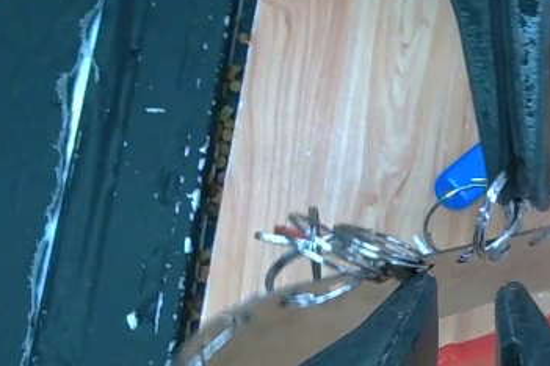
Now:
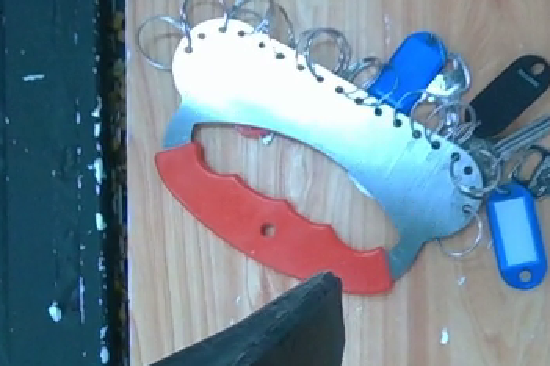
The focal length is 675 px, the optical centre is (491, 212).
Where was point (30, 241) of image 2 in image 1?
[123, 253]
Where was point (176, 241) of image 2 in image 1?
[251, 273]
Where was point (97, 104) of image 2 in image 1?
[206, 141]
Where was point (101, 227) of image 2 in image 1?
[187, 250]
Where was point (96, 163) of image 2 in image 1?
[194, 193]
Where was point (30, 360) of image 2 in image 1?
[101, 361]
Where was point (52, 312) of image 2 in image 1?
[130, 319]
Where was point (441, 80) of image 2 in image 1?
hidden
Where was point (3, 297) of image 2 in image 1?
[89, 299]
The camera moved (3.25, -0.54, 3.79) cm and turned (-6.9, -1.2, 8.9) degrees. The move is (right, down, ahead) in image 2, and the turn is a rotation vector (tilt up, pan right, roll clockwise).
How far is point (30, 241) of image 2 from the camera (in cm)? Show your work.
Same point in image 1: (123, 253)
Lens distortion: too large to triangulate
Depth ≈ 29.1 cm
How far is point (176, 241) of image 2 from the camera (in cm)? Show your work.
Same point in image 1: (251, 273)
Lens distortion: small
With the camera's turn undone = (251, 273) rotated by (6.9, 1.2, -8.9) degrees = (274, 227)
Shift in x = 274 - 176 = 98 px
Pixels from centre = 274 - 491 = -217 px
Depth = (focal length × move right - pixels from centre × move ahead) / shift = (675 × 3.25 - (-217) × 3.79) / 98 = (2193.75 - (-822.43)) / 98 = 3016.18 / 98 = 30.8 cm
